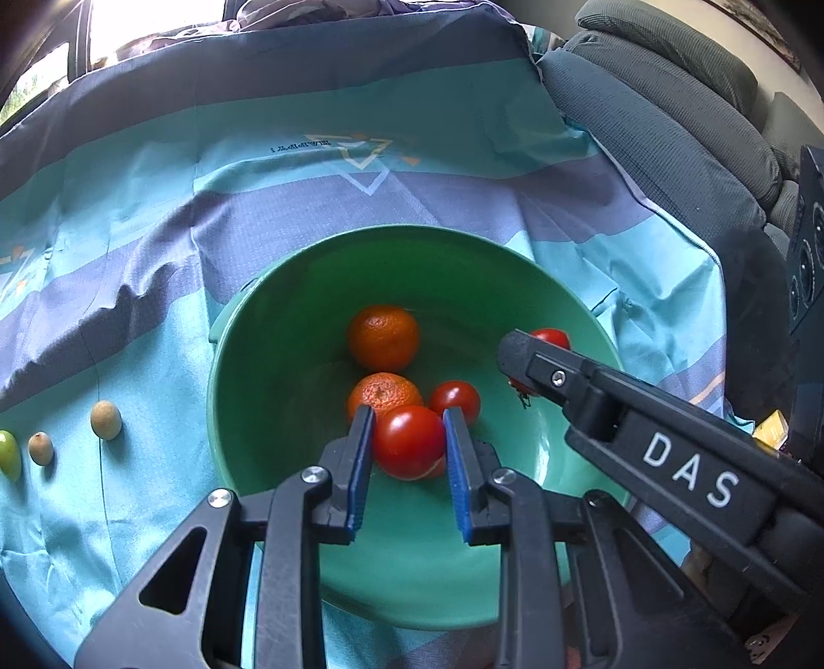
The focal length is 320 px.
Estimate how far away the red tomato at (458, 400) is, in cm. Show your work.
Physical size: about 2.9 cm
Edge pixels: (433, 392), (480, 407)
Apparent size = sqrt((480 - 433)^2 + (407 - 392)^2) = 49 px
Depth = focal length * physical size / apparent size = 320 * 2.9 / 49 = 18.9 cm
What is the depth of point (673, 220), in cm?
36.5
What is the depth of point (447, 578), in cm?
12.2
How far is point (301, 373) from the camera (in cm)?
17.6
